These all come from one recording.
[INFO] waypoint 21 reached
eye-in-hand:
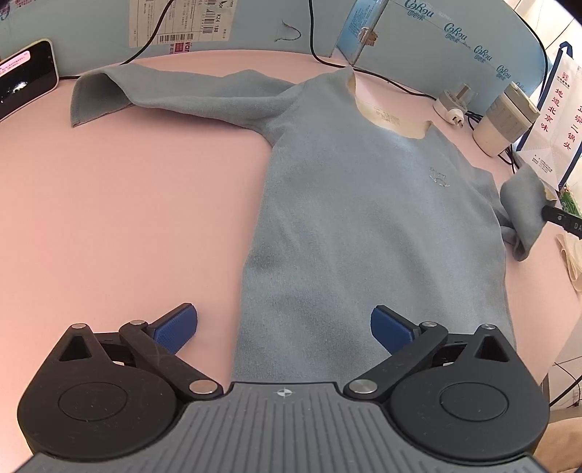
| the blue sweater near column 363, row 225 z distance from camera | 20.1 cm |
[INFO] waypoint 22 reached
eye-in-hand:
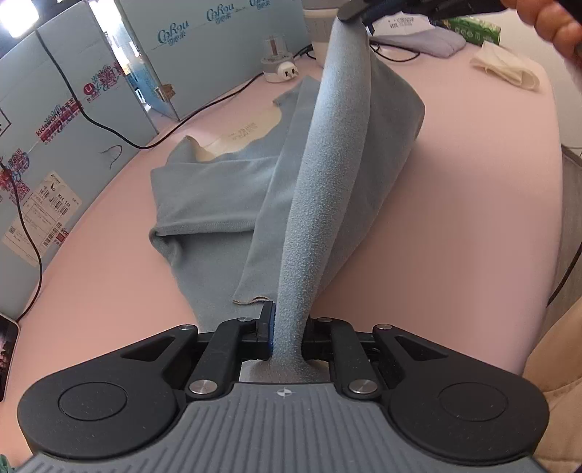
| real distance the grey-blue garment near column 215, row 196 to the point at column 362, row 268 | 15.5 cm |
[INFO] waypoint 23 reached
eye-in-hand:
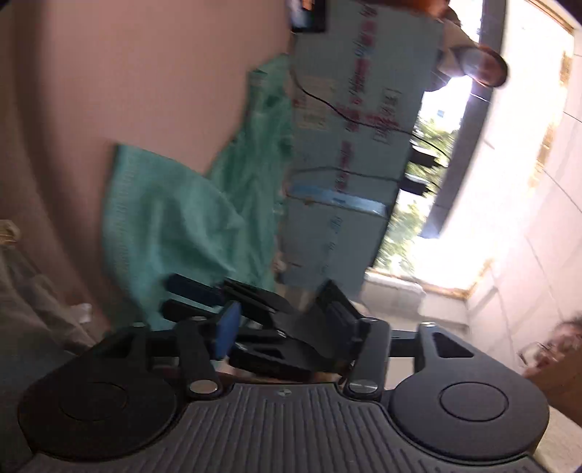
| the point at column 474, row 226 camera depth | 219.1 cm |
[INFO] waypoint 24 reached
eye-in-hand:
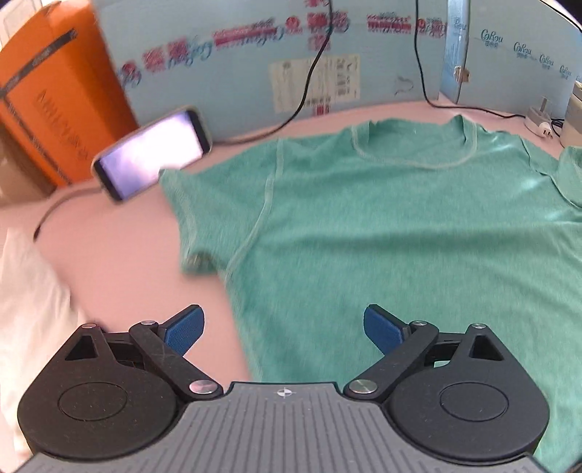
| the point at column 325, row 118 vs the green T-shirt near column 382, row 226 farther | the point at column 325, row 118 |
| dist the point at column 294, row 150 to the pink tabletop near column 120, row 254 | 21.8 cm |
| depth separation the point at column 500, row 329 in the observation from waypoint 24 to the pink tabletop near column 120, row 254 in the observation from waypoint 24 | 9.7 cm |
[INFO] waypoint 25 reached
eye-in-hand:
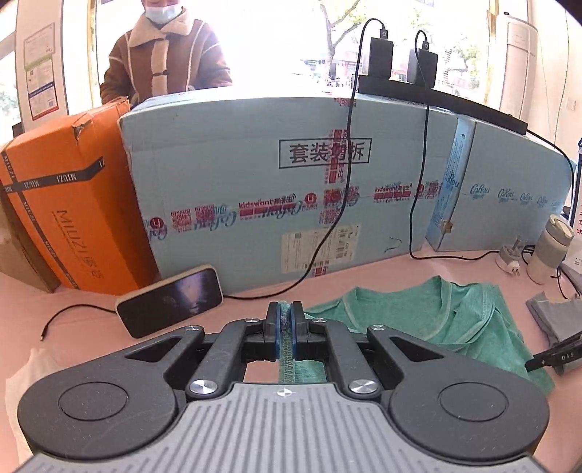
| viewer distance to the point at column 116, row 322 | 34.5 cm |
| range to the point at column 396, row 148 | 34.3 cm |
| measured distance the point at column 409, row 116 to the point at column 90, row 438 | 41.5 cm |
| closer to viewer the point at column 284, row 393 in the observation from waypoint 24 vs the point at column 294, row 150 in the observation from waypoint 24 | the point at column 284, row 393 in the observation from waypoint 24 |
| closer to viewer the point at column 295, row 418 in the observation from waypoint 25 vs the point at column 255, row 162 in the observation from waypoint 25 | the point at column 295, row 418 in the observation from waypoint 25 |
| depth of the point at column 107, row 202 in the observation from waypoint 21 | 16.1 cm |
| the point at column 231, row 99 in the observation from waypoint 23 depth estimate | 27.3 cm |
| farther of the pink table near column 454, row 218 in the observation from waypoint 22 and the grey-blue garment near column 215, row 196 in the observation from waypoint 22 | the grey-blue garment |
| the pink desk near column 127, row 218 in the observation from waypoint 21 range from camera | 16.1 cm |
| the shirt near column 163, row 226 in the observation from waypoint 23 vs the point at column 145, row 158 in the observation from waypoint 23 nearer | the point at column 145, row 158 in the observation from waypoint 23 |
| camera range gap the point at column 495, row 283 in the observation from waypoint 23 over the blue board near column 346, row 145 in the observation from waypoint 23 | 134.9 cm |
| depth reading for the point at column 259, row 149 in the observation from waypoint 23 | 40.1 cm |
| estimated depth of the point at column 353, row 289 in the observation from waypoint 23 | 86.9 cm |
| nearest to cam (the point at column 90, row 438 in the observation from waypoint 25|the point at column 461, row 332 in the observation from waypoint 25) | the point at column 90, row 438 in the observation from waypoint 25 |
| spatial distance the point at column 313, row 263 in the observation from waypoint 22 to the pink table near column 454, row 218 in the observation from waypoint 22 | 17.7 cm |
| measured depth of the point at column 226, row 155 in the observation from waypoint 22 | 30.5 cm |
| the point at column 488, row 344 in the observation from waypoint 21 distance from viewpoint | 7.3 cm |
